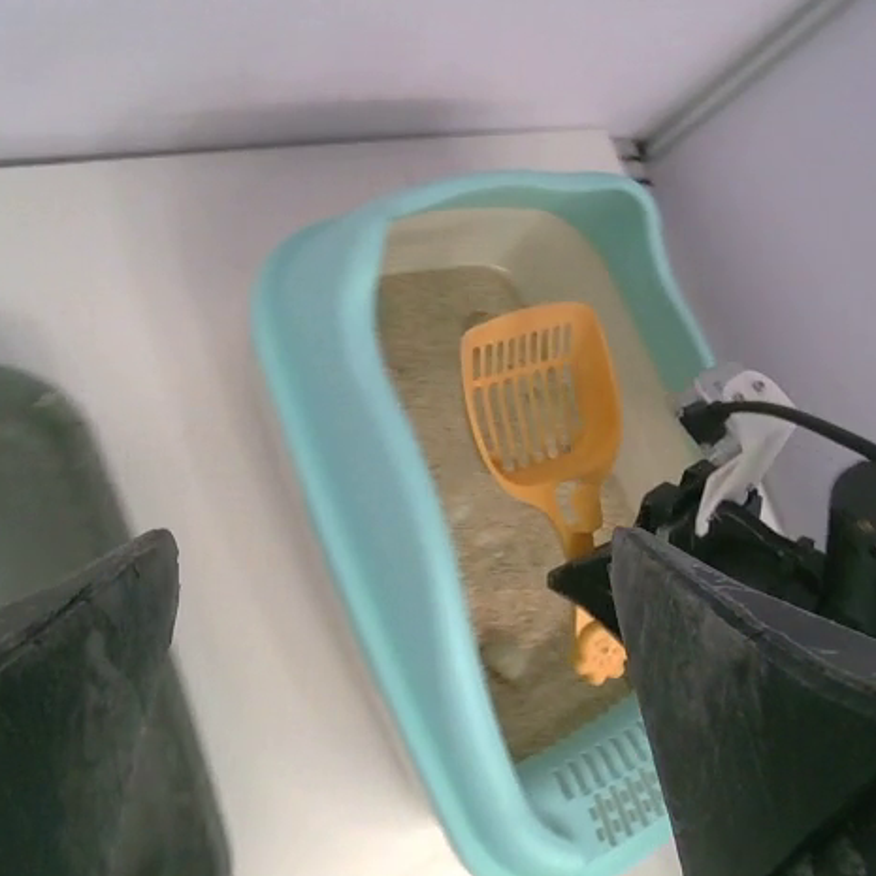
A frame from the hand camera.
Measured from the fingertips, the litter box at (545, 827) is 35 centimetres away.
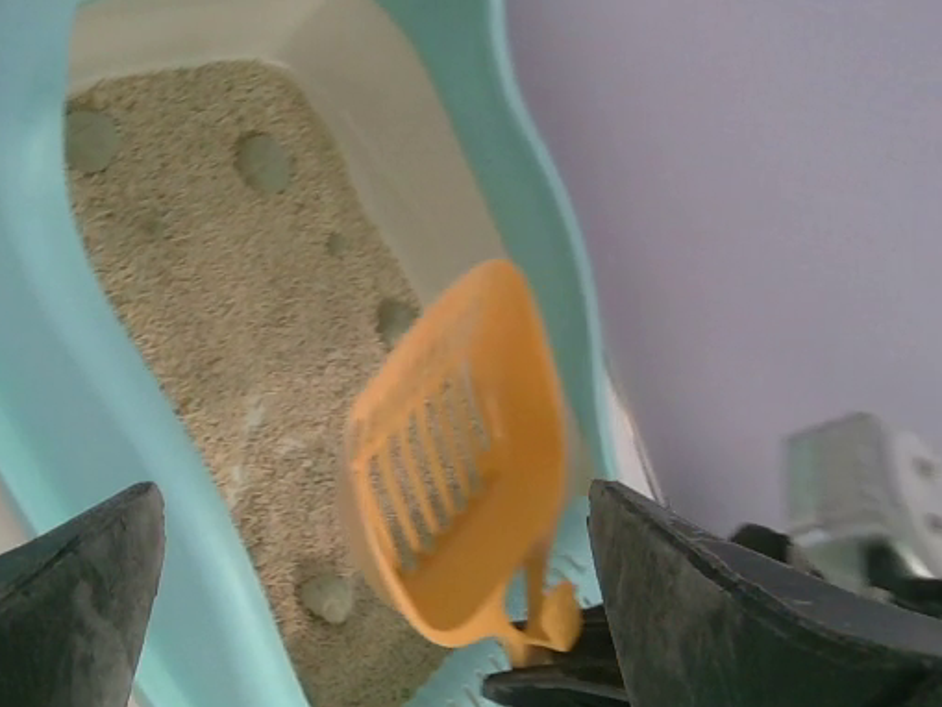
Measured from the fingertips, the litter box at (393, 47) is 36 centimetres away.
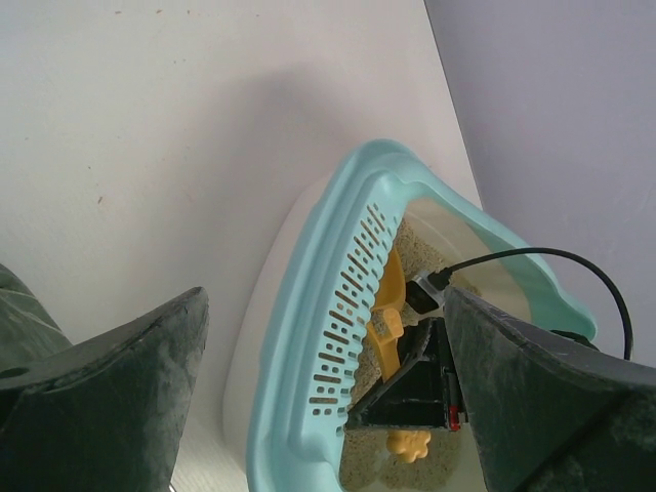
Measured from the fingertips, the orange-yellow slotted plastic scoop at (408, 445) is 26 centimetres away.
